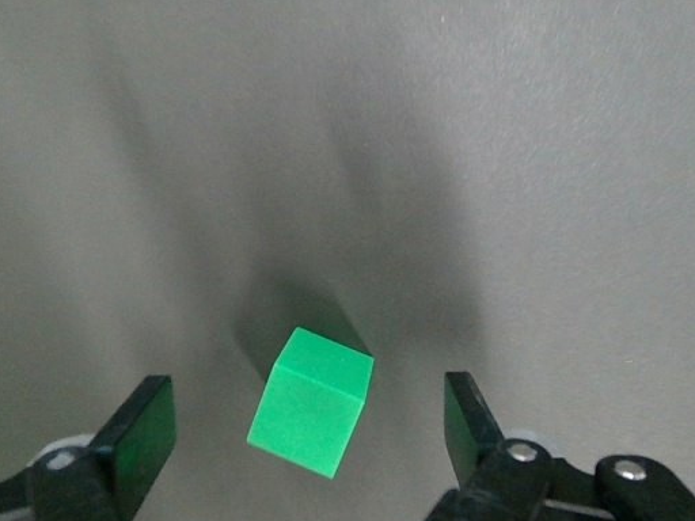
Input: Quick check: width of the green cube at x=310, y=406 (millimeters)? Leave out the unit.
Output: 35
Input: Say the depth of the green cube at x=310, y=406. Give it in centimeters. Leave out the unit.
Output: 19.0
